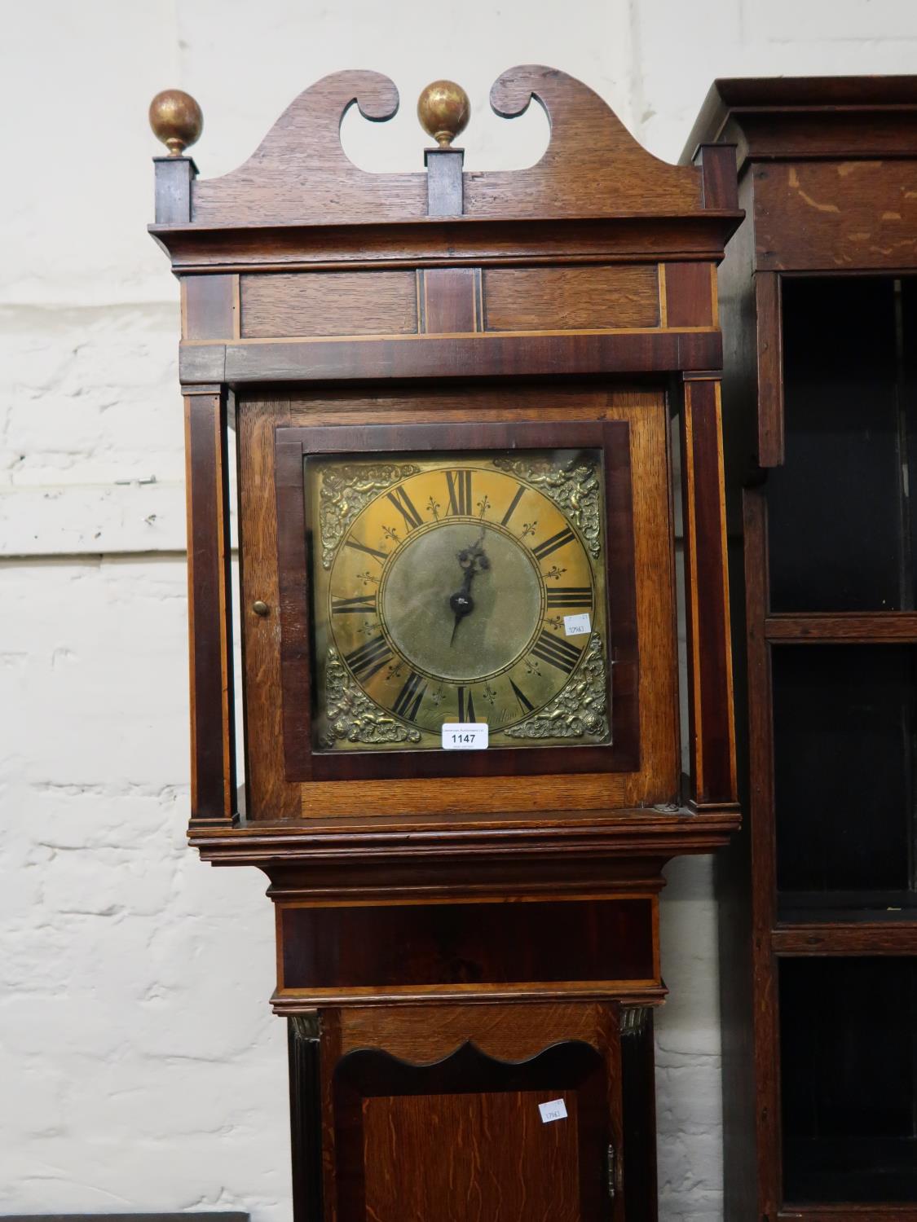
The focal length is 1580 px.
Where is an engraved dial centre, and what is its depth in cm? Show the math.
Pixel: (461, 600)
Edges: (386, 626), (537, 574)
Span in the image = √((537 - 386)² + (626 - 574)²) = 160 px
Real span ≈ 15.6 cm
Distance = focal length × real span / span in the image = 1580 × 15.6 / 160 = 154.1 cm
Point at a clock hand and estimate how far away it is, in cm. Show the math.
Pixel: (471, 569)
Edges: (450, 644), (482, 527)
Span in the image = √((482 - 450)² + (644 - 527)²) = 121 px
Real span ≈ 11.9 cm
Distance = focal length × real span / span in the image = 1580 × 11.9 / 121 = 155.4 cm
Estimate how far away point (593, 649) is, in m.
1.556
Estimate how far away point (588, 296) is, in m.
1.527
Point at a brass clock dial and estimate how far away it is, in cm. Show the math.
Pixel: (460, 598)
Edges: (313, 615), (601, 581)
Span in the image = √((601 - 313)² + (615 - 581)²) = 290 px
Real span ≈ 28.5 cm
Distance = focal length × real span / span in the image = 1580 × 28.5 / 290 = 155.3 cm
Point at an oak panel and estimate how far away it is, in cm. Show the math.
Pixel: (329, 303)
Edges: (242, 305), (416, 302)
Span in the image = √((416 - 242)² + (305 - 302)²) = 174 px
Real span ≈ 16.8 cm
Distance = focal length × real span / span in the image = 1580 × 16.8 / 174 = 152.6 cm
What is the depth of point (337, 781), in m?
1.548
